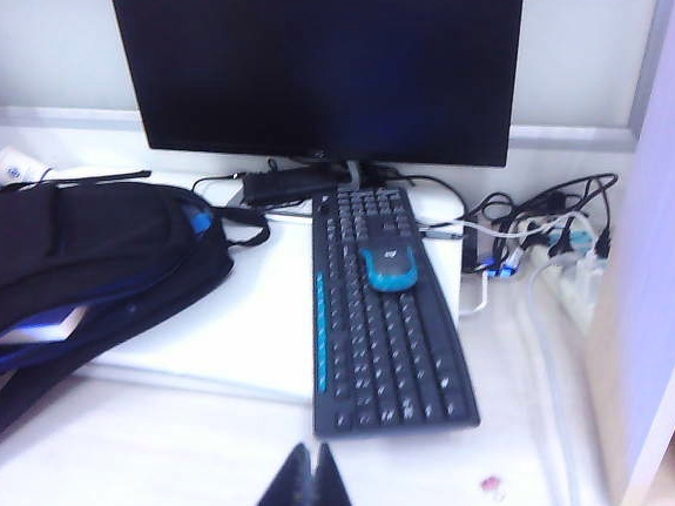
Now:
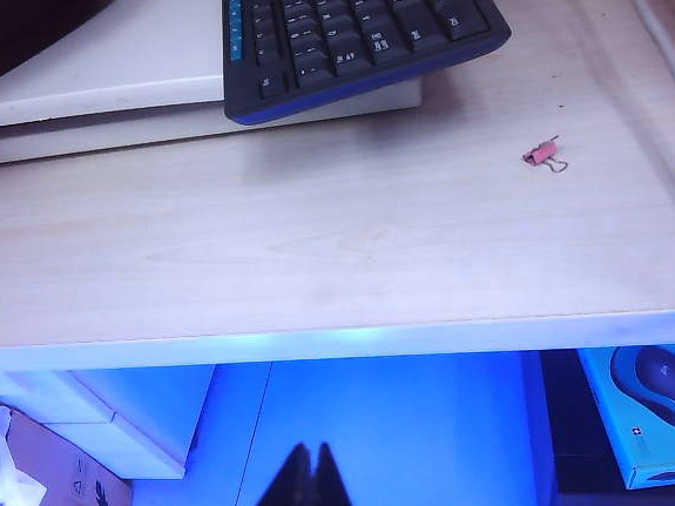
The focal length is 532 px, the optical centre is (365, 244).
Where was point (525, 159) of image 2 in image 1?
[480, 485]
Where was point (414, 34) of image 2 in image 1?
[428, 409]
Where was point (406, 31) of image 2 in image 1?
[423, 404]
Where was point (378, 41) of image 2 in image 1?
[406, 408]
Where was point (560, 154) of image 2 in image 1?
[501, 487]
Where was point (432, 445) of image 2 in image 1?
out of view
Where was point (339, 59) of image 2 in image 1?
[383, 414]
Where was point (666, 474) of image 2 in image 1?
out of view
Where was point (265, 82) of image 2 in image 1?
[340, 421]
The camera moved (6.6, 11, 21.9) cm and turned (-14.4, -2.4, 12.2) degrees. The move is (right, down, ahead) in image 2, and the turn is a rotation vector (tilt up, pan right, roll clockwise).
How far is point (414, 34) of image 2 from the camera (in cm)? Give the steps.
Same point in image 1: (428, 409)
Lens distortion: small
Without the rotation = (428, 409) rotated by (14.4, 2.4, -12.2) degrees = (466, 253)
Parallax in y = 253 − 34 = 219 px
Pixels from centre = 253 − 244 = 9 px
Depth = (focal length × move down − pixels from centre × move ahead) ÷ parallax = (532 × 11 − 9 × 21.9) ÷ 219 = (5852 − 197.1) ÷ 219 = 5654.9 ÷ 219 = 25.8 cm
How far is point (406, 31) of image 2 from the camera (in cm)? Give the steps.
Same point in image 1: (423, 404)
Lens distortion: small
Without the rotation = (423, 404) rotated by (14.4, 2.4, -12.2) degrees = (461, 250)
Parallax in y = 250 − 31 = 219 px
Pixels from centre = 250 − 244 = 6 px
Depth = (focal length × move down − pixels from centre × move ahead) ÷ parallax = (532 × 11 − 6 × 21.9) ÷ 219 = (5852 − 131.4) ÷ 219 = 5720.6 ÷ 219 = 26.1 cm
